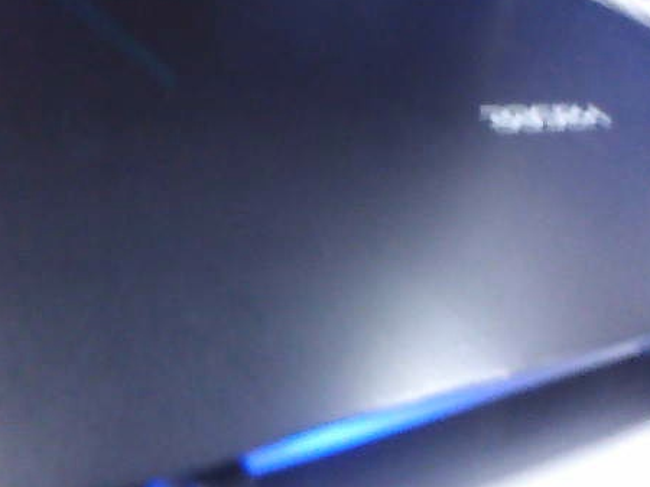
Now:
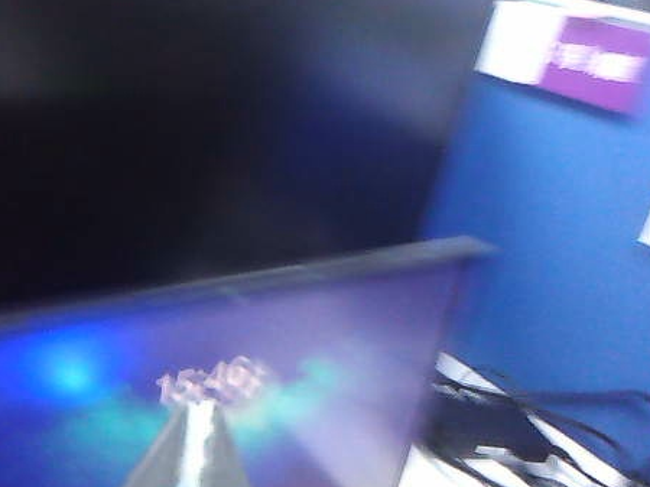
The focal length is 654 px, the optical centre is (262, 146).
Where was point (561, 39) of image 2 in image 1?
out of view
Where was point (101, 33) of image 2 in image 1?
out of view
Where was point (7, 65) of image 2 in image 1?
out of view
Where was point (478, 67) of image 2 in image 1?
out of view
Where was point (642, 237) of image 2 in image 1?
out of view
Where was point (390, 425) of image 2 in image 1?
out of view
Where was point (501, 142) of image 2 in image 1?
out of view
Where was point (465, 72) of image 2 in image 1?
out of view
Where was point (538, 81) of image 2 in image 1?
out of view
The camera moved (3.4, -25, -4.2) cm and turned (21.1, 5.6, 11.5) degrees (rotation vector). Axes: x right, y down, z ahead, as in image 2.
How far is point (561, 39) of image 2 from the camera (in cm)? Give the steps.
In image 1: out of view, so can't triangulate
Estimated depth: about 71.2 cm
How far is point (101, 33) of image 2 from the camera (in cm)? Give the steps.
In image 1: out of view, so can't triangulate
Estimated depth: about 34.0 cm
